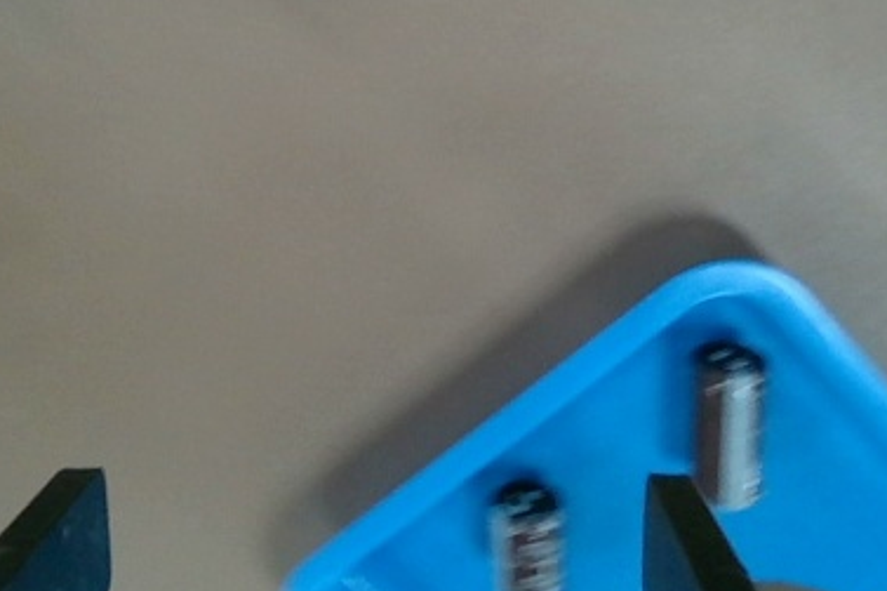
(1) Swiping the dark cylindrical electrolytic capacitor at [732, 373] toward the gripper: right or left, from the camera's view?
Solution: Left.
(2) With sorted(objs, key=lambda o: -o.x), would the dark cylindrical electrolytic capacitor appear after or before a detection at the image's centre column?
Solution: Before.
